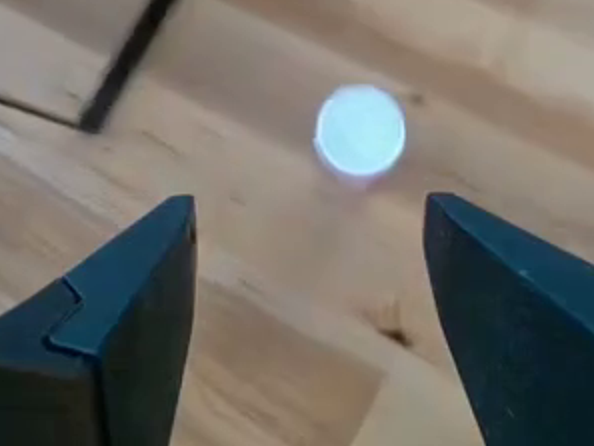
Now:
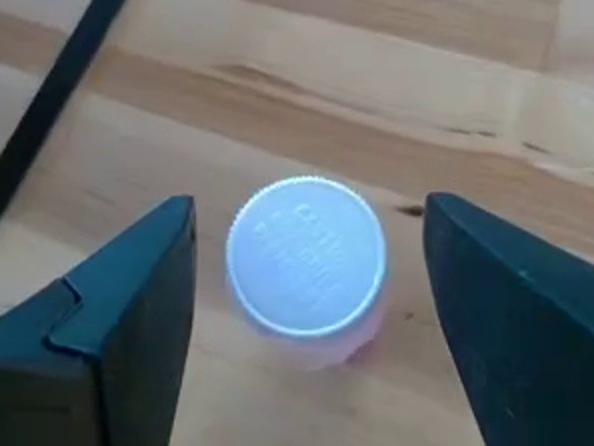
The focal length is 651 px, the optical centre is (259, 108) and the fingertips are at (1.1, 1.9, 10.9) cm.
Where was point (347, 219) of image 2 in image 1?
[383, 108]
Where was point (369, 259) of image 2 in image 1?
[396, 133]
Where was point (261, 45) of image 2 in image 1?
out of view
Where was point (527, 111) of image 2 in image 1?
[507, 39]
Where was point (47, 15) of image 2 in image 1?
out of view
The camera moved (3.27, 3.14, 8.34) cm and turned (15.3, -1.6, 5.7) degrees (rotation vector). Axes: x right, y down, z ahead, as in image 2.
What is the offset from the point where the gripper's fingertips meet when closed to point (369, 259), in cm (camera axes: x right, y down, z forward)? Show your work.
Match in image 1: (396, 133)
Lens distortion: small
With the camera's turn undone = (396, 133) rotated by (-15.3, 1.6, -5.7) degrees = (433, 298)
Shift in x = 433 - 369 = 64 px
Pixels from centre = 433 - 259 = 174 px
Depth = (focal length * move right - pixels from centre * move ahead) / shift = (651 * 3.27 - 174 * 8.34) / 64 = (2128.77 - 1451.16) / 64 = 677.61 / 64 = 10.6 cm
Right of the camera = (x - centre x) * depth / focal length = (369 - 259) * 10.6 / 651 = 1.8 cm
Down from the camera = (y - centre y) * depth / focal length = (259 - 108) * 10.6 / 651 = 2.5 cm
Offset = (right, down, depth) - fingertips = (1.8, 2.5, 10.6) - (1.1, 1.9, 10.9) = (0.7, 0.6, -0.3) cm
Would the fingertips close on that exact spot? yes
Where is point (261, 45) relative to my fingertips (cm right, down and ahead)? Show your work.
Match in image 1: out of view, so can't triangulate
Depth ≈ 20.0 cm
Right of the camera = (x - centre x) * depth / focal length = (261 - 259) * 20.0 / 651 = 0.1 cm
Down from the camera = (y - centre y) * depth / focal length = (45 - 108) * 20.0 / 651 = -1.9 cm
Offset = (right, down, depth) - fingertips = (0.1, -1.9, 20.0) - (1.1, 1.9, 10.9) = (-1.0, -3.8, 9.1) cm
Would the fingertips close on that exact spot? no
